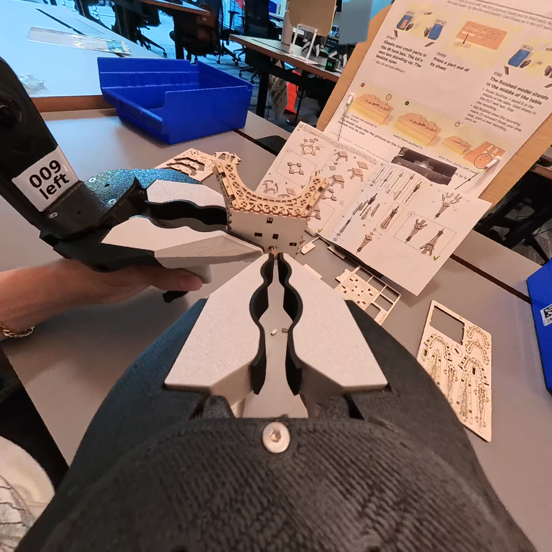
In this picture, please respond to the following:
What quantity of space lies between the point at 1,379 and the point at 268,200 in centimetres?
41.0

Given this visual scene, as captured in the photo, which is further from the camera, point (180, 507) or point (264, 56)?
point (264, 56)

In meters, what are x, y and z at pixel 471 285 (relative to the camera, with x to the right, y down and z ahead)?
(0.351, 0.018, 0.417)

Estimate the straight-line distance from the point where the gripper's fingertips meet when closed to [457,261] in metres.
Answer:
0.473

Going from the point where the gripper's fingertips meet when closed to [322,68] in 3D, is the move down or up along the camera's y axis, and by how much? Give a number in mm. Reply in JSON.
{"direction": "up", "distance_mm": 1392}

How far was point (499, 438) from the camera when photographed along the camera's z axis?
0.253m

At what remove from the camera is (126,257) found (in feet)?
0.457

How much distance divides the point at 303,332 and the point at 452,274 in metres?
0.474

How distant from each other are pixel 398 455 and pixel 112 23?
5.823 meters

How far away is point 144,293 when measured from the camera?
0.920 ft

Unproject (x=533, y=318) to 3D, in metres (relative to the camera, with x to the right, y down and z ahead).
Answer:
(0.439, 0.072, 0.394)

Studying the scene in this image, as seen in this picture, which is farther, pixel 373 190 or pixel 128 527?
pixel 373 190

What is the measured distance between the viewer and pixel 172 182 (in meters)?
0.176

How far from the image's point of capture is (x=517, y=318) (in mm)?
386

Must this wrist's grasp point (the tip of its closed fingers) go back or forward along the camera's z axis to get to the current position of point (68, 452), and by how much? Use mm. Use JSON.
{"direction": "forward", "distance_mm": 27}

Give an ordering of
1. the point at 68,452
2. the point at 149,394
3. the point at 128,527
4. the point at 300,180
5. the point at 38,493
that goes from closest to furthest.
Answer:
the point at 128,527
the point at 149,394
the point at 68,452
the point at 38,493
the point at 300,180

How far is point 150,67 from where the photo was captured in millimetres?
578

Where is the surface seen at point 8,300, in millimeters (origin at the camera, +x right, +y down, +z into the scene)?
(-225, 20, 195)

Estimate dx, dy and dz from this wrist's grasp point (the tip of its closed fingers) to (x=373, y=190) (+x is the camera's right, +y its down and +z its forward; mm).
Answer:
(164, -130, 239)

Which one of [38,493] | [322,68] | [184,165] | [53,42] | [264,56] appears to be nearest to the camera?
[38,493]

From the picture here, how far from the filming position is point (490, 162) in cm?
35.2

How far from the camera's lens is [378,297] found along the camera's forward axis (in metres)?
0.355

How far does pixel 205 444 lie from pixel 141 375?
3.0 centimetres

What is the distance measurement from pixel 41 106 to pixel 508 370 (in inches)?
38.57

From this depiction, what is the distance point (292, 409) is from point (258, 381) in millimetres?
185

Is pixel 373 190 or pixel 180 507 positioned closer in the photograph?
pixel 180 507

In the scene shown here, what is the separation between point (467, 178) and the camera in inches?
14.57
